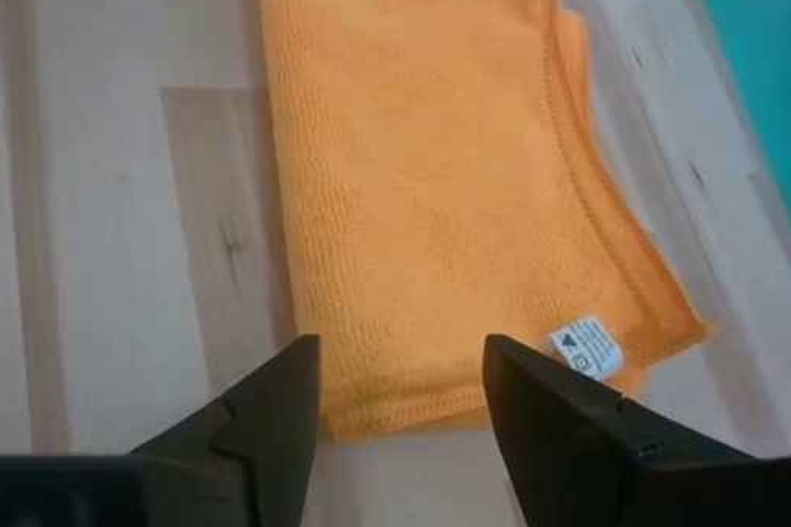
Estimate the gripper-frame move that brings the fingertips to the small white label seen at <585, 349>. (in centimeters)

6.8 centimeters right, 3.2 centimeters down and 5.6 centimeters forward

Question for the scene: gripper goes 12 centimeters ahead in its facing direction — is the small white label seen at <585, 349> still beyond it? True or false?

false

